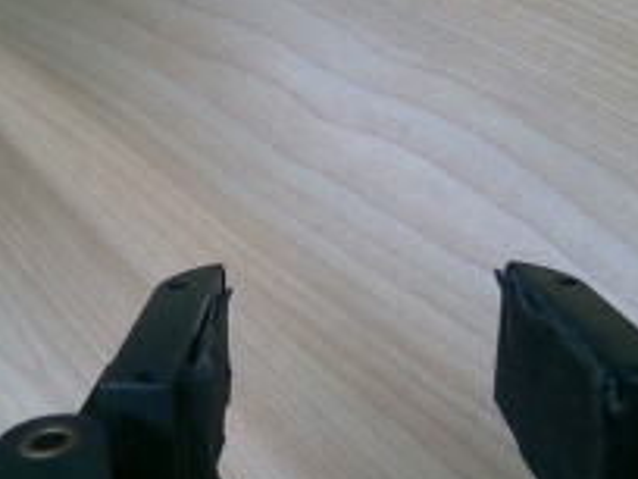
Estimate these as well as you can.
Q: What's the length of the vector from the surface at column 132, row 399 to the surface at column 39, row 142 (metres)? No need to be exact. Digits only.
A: 0.17
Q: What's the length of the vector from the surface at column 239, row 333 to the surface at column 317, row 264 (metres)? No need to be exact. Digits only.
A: 0.03
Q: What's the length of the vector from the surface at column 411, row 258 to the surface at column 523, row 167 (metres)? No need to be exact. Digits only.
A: 0.04
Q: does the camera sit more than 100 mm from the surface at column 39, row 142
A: yes
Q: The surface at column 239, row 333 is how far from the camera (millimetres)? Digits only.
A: 178
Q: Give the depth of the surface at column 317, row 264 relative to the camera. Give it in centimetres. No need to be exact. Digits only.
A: 18
